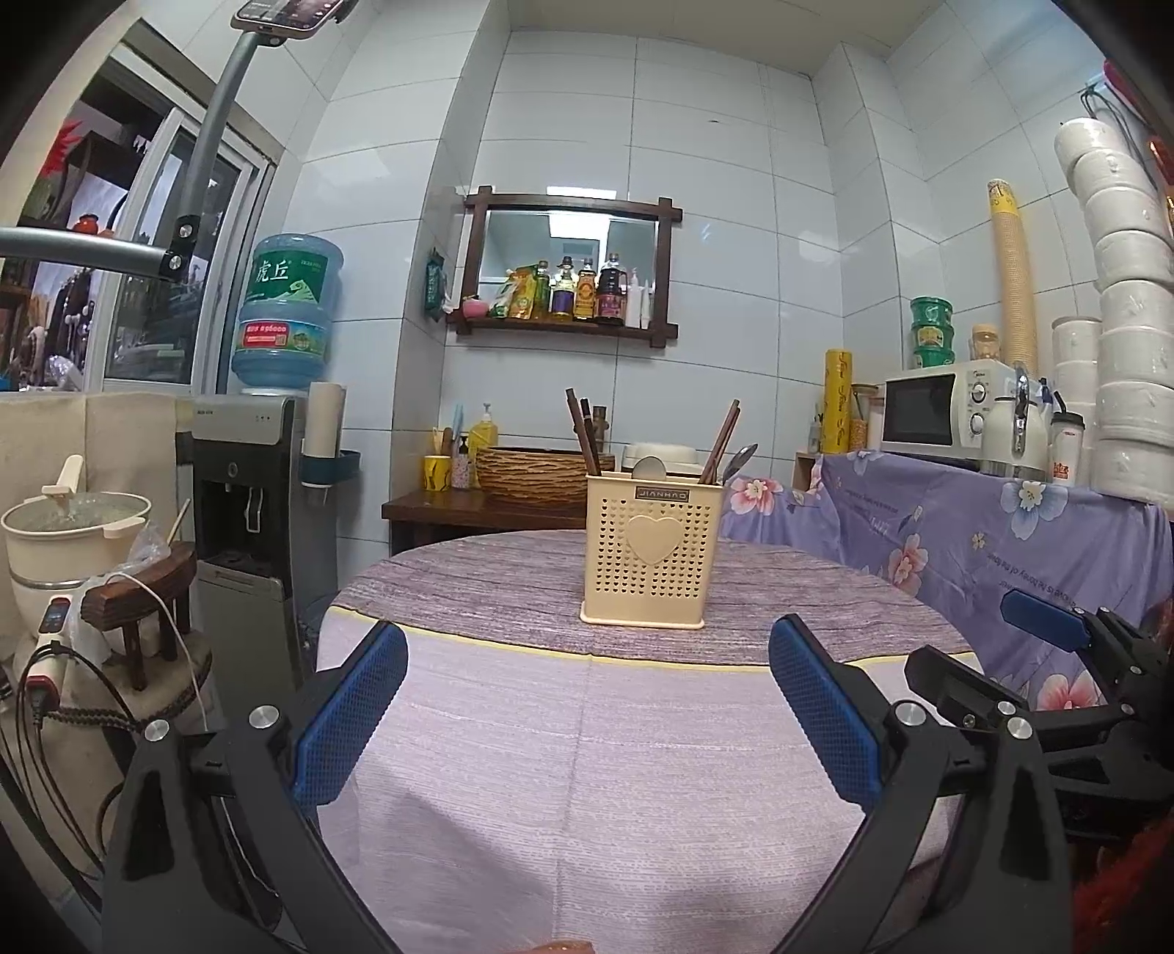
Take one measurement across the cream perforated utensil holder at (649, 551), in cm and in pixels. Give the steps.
True size: about 13.0 cm
Edge pixels: (586, 547), (713, 554)
Size in pixels = sqrt((713 - 586)^2 + (554 - 547)^2) = 127 px
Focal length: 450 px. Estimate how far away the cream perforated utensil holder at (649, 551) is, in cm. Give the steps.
Depth = focal length * true size / size in pixels = 450 * 13.0 / 127 = 46.1 cm
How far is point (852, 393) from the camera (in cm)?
129.6
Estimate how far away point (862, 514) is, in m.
1.082
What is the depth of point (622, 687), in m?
0.334
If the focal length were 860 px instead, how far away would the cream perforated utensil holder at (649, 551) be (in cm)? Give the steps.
Depth = focal length * true size / size in pixels = 860 * 13.0 / 127 = 88.0 cm
